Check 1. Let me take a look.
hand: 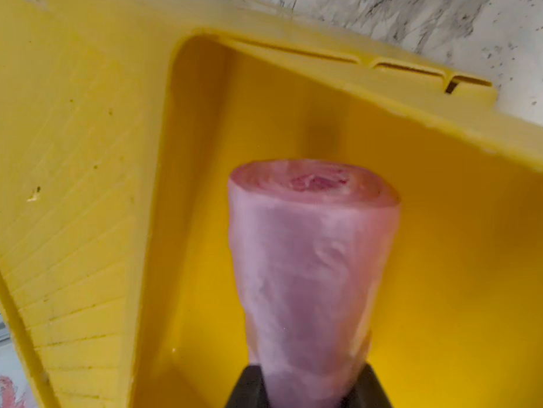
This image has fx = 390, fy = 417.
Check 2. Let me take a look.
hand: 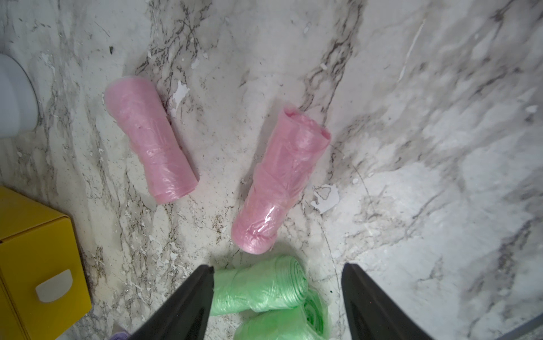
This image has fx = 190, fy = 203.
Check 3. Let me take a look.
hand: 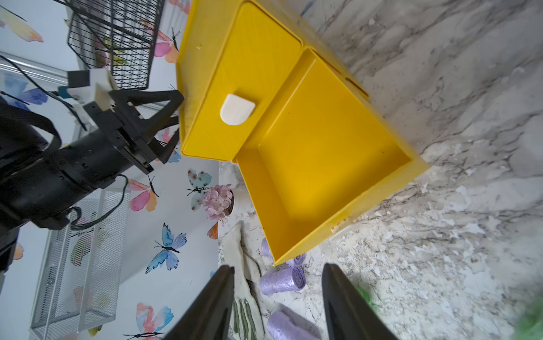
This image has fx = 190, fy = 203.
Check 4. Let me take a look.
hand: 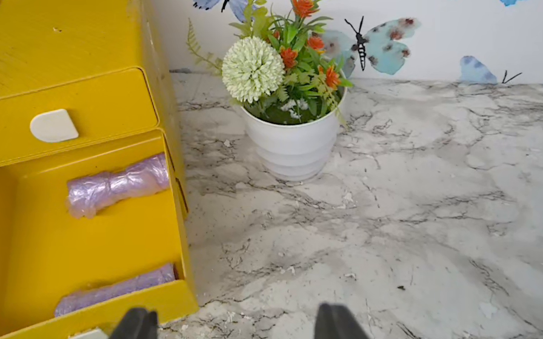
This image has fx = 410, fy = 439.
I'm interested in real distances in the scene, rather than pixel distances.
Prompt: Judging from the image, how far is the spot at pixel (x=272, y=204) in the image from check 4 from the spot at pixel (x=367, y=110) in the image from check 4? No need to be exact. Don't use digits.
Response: Twenty centimetres

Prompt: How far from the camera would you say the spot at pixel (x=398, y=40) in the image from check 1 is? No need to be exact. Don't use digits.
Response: Twenty-eight centimetres

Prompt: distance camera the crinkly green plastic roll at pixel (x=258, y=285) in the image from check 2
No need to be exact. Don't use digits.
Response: Sixteen centimetres

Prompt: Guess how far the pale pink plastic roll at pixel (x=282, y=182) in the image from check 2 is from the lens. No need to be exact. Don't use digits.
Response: Twelve centimetres

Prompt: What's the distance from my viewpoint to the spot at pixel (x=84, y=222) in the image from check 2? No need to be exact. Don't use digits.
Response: Twenty-nine centimetres

